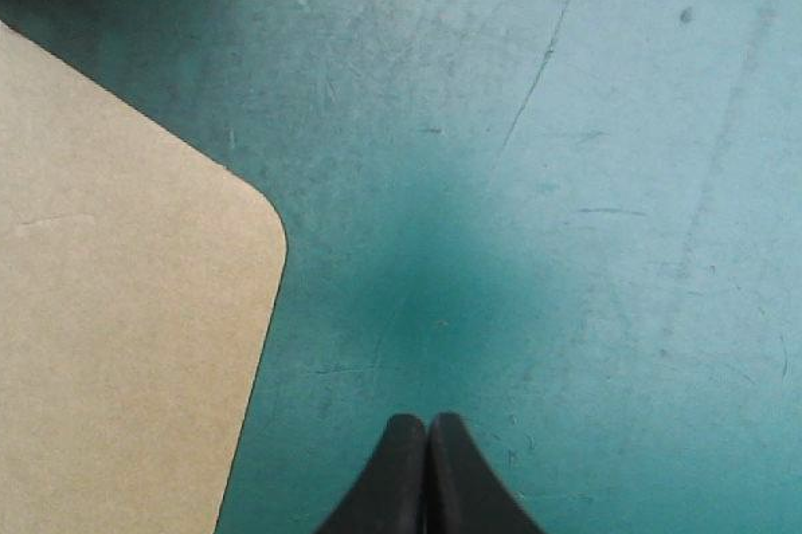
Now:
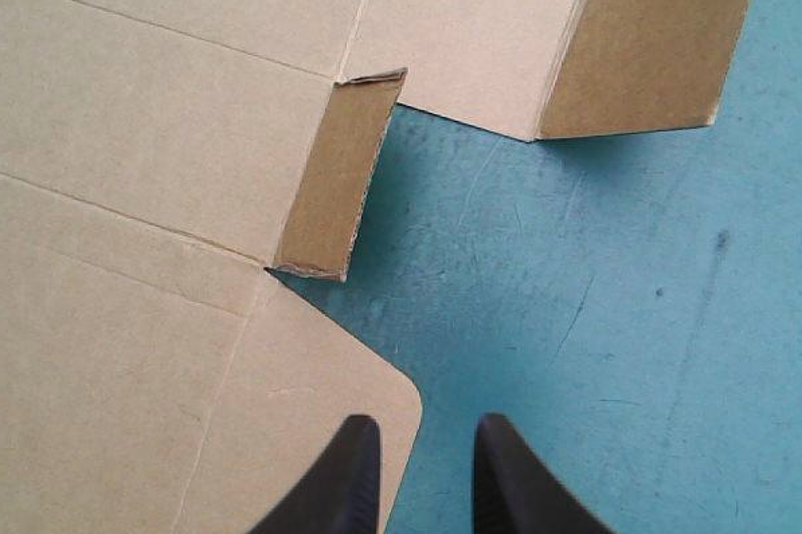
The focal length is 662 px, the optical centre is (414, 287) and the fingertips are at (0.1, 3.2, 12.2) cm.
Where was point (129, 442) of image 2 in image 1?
out of view
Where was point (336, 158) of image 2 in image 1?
out of view
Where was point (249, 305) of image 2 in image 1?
out of view
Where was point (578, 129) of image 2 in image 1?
out of view
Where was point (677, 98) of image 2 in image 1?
out of view
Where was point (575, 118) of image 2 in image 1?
out of view
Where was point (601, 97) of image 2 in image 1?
out of view
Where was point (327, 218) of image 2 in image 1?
out of view
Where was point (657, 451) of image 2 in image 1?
[668, 286]
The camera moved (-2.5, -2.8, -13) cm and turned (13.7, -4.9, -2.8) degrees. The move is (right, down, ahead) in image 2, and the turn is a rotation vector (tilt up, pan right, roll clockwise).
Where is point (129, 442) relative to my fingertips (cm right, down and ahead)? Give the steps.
Match in image 1: out of view, so can't triangulate
Depth by eye ≈ 33.4 cm
Right of the camera ≈ -14.2 cm
Down from the camera ≈ 7.7 cm
Offset = (right, down, depth) − fingertips = (-14.2, 7.7, 33.4) − (0.1, 3.2, 12.2) = (-14.3, 4.5, 21.2) cm
Between the fingers? no
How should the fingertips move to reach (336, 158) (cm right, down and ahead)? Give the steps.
Match in image 1: out of view, so can't triangulate
Depth by eye ≈ 29.8 cm
Right of the camera = (x − centre x) × depth ÷ focal length = (336 − 414) × 29.8 ÷ 662 = -3.5 cm
Down from the camera = (y − centre y) × depth ÷ focal length = (158 − 287) × 29.8 ÷ 662 = -5.8 cm
Offset = (right, down, depth) − fingertips = (-3.5, -5.8, 29.8) − (0.1, 3.2, 12.2) = (-3.6, -9.0, 17.6) cm
Between the fingers? no
